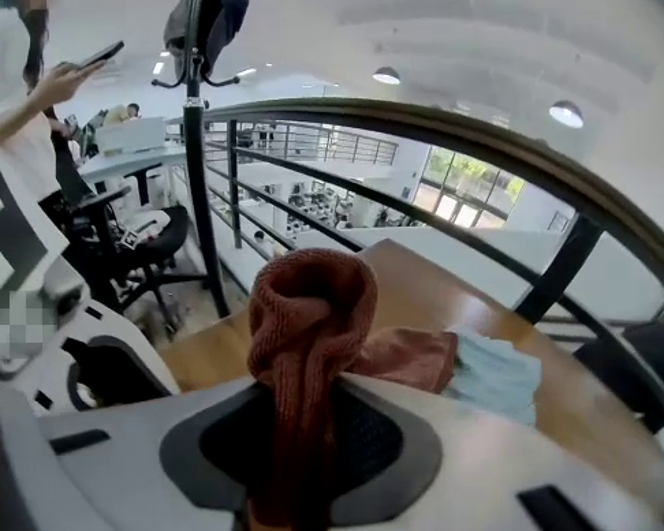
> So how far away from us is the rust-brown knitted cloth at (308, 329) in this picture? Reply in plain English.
I'd estimate 9.0cm.
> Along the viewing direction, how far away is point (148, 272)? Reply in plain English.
That's 88.2cm.
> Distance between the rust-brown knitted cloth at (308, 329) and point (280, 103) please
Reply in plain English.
Approximately 84.0cm.
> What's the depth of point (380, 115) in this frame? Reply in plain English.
Somewhere near 44.3cm.
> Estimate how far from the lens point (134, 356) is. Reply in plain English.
That's 10.1cm.
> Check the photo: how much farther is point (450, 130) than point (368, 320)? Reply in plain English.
Approximately 26.5cm.
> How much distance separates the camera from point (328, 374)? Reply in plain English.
8.8cm.
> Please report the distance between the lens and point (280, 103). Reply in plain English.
Depth: 63.1cm.
